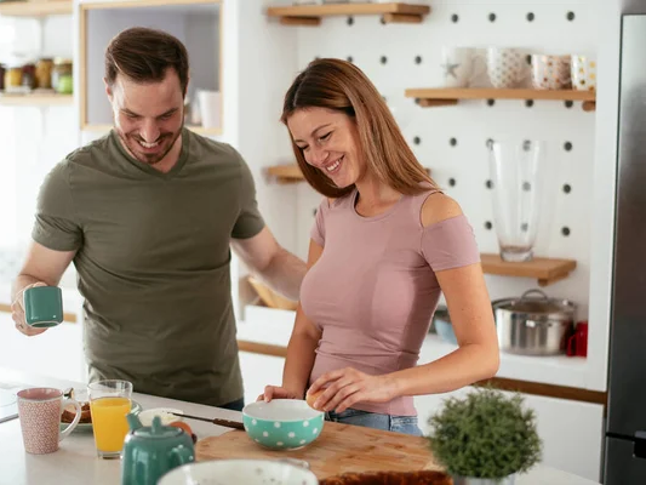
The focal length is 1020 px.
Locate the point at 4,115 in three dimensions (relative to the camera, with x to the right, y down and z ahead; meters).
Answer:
(-1.48, -0.59, 4.75)

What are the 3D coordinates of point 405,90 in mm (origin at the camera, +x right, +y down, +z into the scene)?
(283, -522, 3502)

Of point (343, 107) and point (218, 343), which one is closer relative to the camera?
point (343, 107)

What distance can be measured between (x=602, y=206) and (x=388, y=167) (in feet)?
3.63

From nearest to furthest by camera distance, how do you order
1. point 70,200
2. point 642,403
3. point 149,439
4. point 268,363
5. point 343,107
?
point 149,439 < point 343,107 < point 70,200 < point 642,403 < point 268,363

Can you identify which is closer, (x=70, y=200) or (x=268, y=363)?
(x=70, y=200)

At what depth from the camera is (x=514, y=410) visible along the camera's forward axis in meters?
1.37

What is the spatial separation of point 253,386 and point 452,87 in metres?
1.21

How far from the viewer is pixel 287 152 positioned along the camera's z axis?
3.83 metres

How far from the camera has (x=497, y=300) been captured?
3441 millimetres

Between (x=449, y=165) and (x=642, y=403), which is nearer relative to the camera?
(x=642, y=403)

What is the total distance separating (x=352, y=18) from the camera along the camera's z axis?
3.73 metres

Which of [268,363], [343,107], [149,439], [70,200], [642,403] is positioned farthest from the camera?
[268,363]

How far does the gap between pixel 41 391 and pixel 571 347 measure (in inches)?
70.3

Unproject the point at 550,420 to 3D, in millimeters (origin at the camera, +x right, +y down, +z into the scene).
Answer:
(670, 522, 2999)

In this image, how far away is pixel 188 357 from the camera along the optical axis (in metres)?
2.48

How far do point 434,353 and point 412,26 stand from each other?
1179 mm

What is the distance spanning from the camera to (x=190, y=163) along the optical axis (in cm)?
250

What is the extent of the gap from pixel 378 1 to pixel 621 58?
945mm

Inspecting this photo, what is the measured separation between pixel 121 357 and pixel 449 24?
5.72 feet

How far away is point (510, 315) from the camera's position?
123 inches

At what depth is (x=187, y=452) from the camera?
1.49 metres

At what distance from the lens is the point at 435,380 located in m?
1.83
